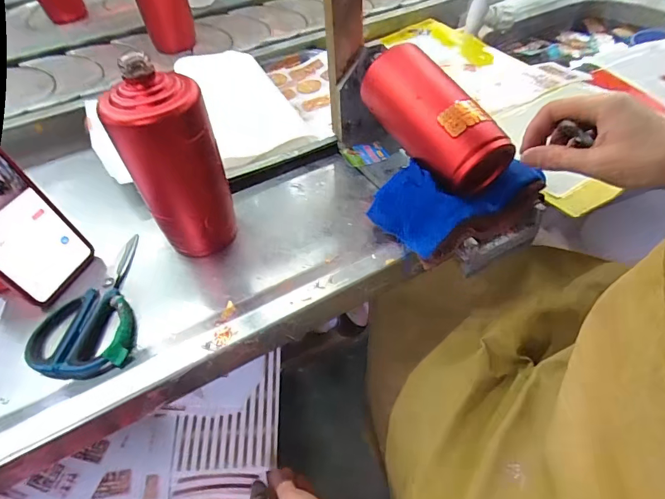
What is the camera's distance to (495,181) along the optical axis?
0.421 meters

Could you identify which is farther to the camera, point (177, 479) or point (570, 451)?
point (177, 479)

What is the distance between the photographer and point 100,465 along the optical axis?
0.528m

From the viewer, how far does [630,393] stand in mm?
194

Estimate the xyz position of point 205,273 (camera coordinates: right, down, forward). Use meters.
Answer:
(-0.133, 0.025, 0.430)

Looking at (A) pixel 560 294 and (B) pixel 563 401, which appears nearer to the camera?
(B) pixel 563 401

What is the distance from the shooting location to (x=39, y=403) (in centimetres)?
34.5

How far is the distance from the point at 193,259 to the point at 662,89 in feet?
2.387

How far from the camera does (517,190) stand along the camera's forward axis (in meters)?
0.420

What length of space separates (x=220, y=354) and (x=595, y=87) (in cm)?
68.6

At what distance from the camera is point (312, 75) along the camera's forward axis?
68.7 cm

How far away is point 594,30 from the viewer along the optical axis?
0.895 meters

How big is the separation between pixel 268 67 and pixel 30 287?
0.492m

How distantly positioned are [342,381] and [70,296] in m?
0.774

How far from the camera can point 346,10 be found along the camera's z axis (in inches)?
17.09

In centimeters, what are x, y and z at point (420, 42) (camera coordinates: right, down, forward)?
(16.1, -38.1, 75.1)

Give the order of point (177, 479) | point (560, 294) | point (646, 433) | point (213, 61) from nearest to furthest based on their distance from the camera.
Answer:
1. point (646, 433)
2. point (560, 294)
3. point (177, 479)
4. point (213, 61)

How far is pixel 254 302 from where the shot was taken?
0.400 m

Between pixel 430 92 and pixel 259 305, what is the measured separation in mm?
271

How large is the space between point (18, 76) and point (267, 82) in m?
0.432

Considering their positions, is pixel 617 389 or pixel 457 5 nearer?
pixel 617 389

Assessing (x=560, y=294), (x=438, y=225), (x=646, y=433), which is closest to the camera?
(x=646, y=433)

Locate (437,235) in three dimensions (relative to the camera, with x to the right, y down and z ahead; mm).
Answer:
(101, -13, 393)
